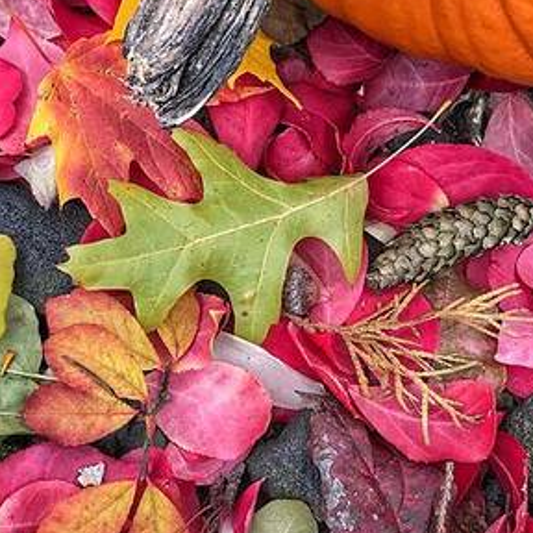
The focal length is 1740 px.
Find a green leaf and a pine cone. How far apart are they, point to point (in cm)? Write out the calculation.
Green leaf: pixel (221, 235), depth ≈ 46.0 cm
Pine cone: pixel (452, 239), depth ≈ 47.0 cm
Gap in the image plane ≈ 6.2 cm
Depth gap = 47.0 − 46.0 = 1.0 cm
Distance = √(gap in the image plane² + depth gap²) = √(6.2² + 1.0²) = 6.3 cm
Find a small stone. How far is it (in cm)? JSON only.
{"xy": [21, 228], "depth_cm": 47.7}
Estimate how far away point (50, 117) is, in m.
0.466
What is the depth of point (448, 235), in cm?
47.0
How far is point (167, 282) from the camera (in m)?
0.454
